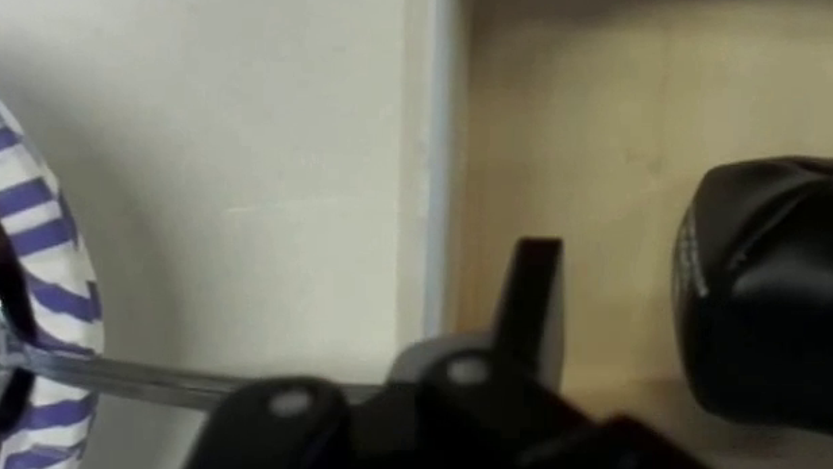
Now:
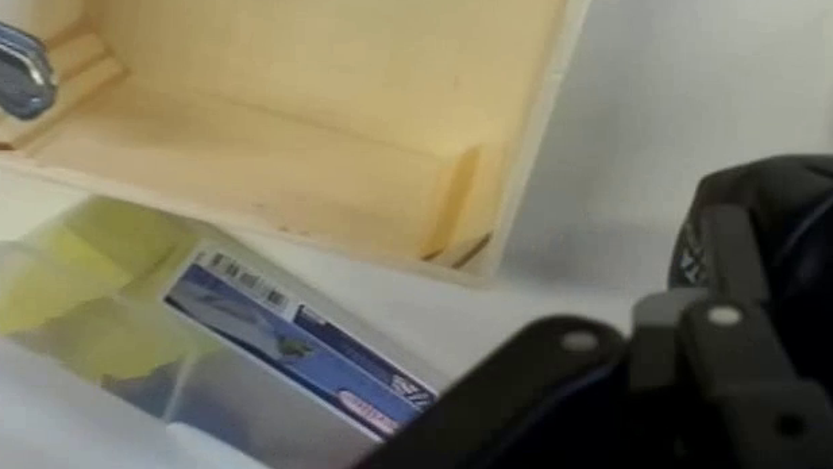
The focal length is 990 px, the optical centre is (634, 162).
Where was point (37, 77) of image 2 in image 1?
out of view
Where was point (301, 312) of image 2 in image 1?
out of view
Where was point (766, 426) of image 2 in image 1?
on the gripper
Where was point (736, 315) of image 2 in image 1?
on the gripper
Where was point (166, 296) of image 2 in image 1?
out of view
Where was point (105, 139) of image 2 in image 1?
out of view
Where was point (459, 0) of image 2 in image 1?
out of view
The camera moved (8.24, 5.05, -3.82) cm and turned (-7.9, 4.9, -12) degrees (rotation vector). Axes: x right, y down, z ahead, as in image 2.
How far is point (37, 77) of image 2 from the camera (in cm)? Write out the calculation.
In image 1: out of view, so can't triangulate
Depth by eye ≈ 21.1 cm
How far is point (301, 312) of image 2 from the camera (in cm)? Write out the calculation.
In image 1: out of view, so can't triangulate
Depth by eye ≈ 30.7 cm
